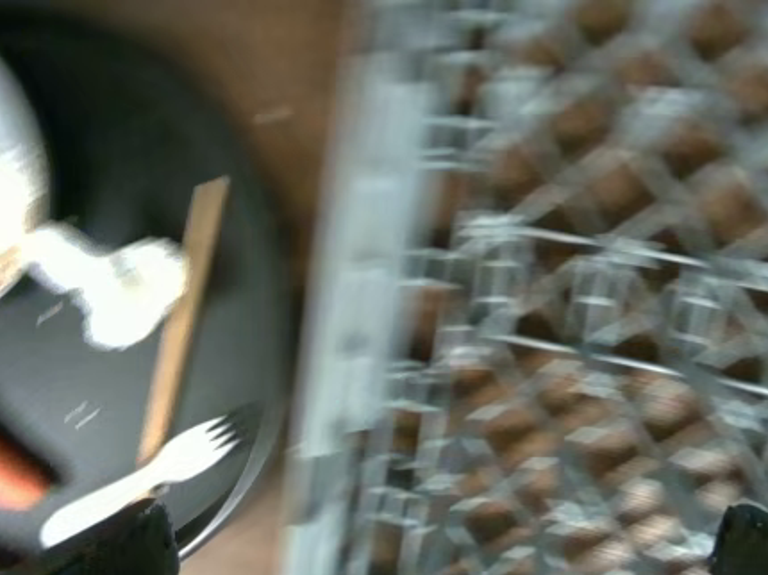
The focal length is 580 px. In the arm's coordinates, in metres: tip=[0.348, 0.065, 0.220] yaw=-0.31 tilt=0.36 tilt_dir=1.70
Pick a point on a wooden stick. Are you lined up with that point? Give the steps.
Wooden stick: at (206, 211)
Going straight down, the gripper lands at: (511, 343)
Gap right in the picture ≈ -0.178 m
Gap up in the picture ≈ 0.072 m
Picture right, in the arm's axes = (cos(yaw), sin(yaw)) = (cos(-0.31), sin(-0.31)) = (0.952, -0.305)
Picture up, in the arm's axes = (-sin(yaw), cos(yaw)) = (0.305, 0.952)
Move = gap right * picture right + gap up * picture up = -0.178 * (0.952, -0.305) + 0.072 * (0.305, 0.952) = (-0.147, 0.123) m
Target = tip + move = (0.348, 0.065) + (-0.147, 0.123) = (0.201, 0.188) m
Length of the move = sqrt((-0.147)^2 + 0.123^2) = 0.192 m
Lined up (within 0.02 m)? 0.192 >= 0.02, so no
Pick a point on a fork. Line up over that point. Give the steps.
Fork: at (206, 443)
Going straight down, the gripper lands at: (511, 343)
Gap right in the picture ≈ -0.185 m
Gap up in the picture ≈ -0.069 m
Picture right, in the arm's axes = (cos(yaw), sin(yaw)) = (cos(-0.31), sin(-0.31)) = (0.952, -0.305)
Picture up, in the arm's axes = (-sin(yaw), cos(yaw)) = (0.305, 0.952)
Move = gap right * picture right + gap up * picture up = -0.185 * (0.952, -0.305) + (-0.069) * (0.305, 0.952) = (-0.197, -0.009) m
Target = tip + move = (0.348, 0.065) + (-0.197, -0.009) = (0.151, 0.056) m
Length of the move = sqrt((-0.197)^2 + (-0.009)^2) = 0.197 m
Already lined up (within 0.02 m)? 0.197 >= 0.02, so no
